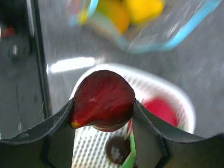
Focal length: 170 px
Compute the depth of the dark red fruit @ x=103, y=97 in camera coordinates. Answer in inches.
The camera is 4.9 in from the dark red fruit @ x=103, y=97.
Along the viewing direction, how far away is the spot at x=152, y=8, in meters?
Roughly 0.313 m from the viewpoint.
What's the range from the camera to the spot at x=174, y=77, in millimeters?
I'd say 405 mm.
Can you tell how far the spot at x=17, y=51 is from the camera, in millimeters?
Roughly 402 mm.
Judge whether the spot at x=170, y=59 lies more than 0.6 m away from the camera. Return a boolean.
False
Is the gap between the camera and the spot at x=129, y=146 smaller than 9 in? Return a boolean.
False
